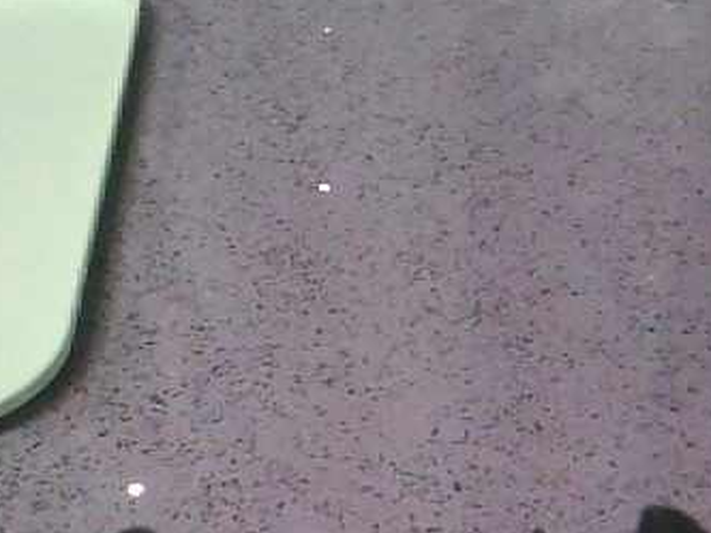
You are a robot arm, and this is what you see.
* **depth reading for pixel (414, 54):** 18.2 inches
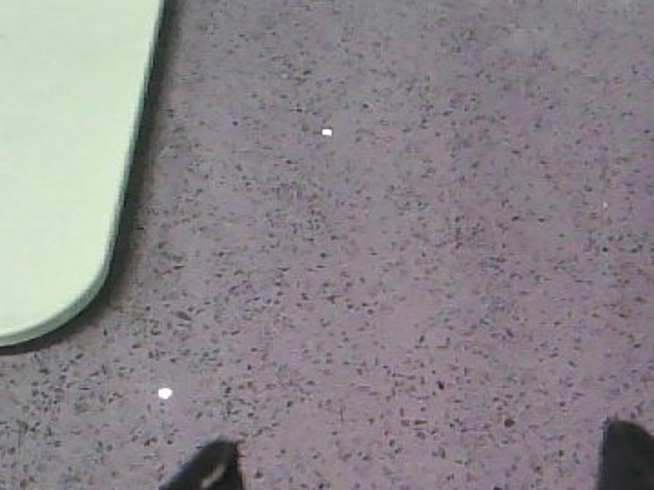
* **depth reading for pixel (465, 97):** 16.0 inches
